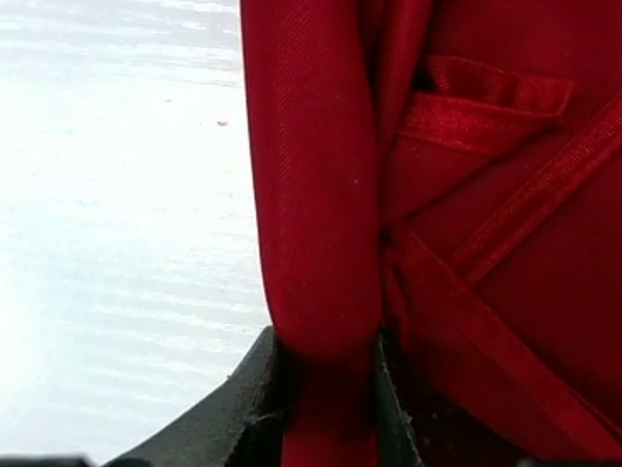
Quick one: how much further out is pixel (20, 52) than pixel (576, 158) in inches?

0.9 inches

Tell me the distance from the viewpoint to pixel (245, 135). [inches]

5.8 inches

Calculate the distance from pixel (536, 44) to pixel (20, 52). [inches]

4.5 inches

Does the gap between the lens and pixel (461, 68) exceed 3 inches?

yes

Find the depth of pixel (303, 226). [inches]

5.2 inches

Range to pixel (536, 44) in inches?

5.0 inches

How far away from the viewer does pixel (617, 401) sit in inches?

5.6 inches

